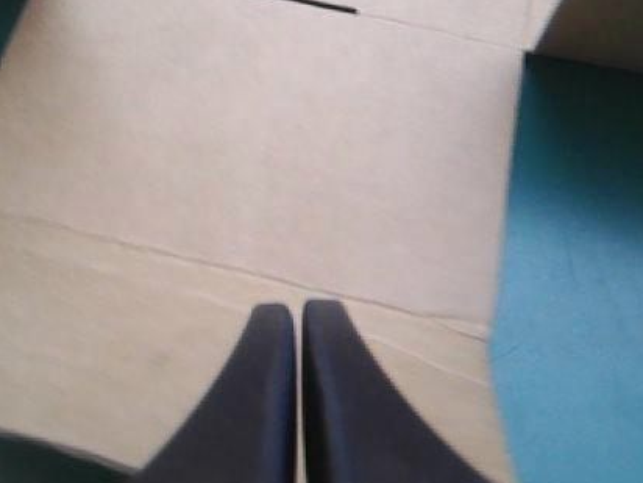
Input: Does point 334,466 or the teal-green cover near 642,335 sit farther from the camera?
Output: I think the teal-green cover near 642,335.
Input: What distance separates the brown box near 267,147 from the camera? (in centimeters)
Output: It's 25.5 cm away.
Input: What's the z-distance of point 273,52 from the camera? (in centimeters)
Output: 26.6 cm or so.
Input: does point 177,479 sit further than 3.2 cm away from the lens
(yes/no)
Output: Yes.
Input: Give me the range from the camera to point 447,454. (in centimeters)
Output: Depth: 8.0 cm.
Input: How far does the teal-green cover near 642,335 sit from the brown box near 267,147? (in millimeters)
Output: 129 mm or so.
